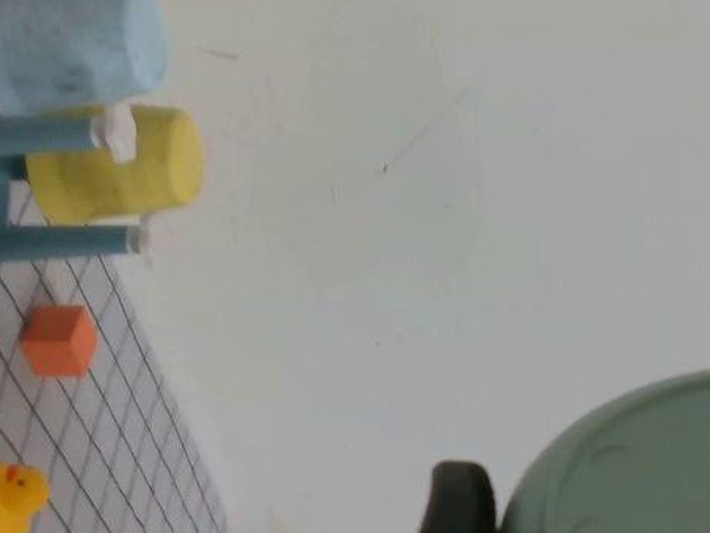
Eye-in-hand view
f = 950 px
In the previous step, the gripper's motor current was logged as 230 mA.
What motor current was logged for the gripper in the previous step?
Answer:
The logged motor current was 230 mA.
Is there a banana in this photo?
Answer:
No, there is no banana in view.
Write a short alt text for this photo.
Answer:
An orange cube and a yellow duck sit on a white surface with a dark grid, beside a large plain pale area.
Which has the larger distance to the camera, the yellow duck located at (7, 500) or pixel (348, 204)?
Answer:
Pixel (348, 204)
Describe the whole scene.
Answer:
Most of the view is a plain off-white surface with a few scuff marks. Along the left are a pale blue object, a yellow object, blue bars with white tips, and a gridded area holding an orange cube and a yellow duck. A rounded green object and a dark shape show at the lower right.
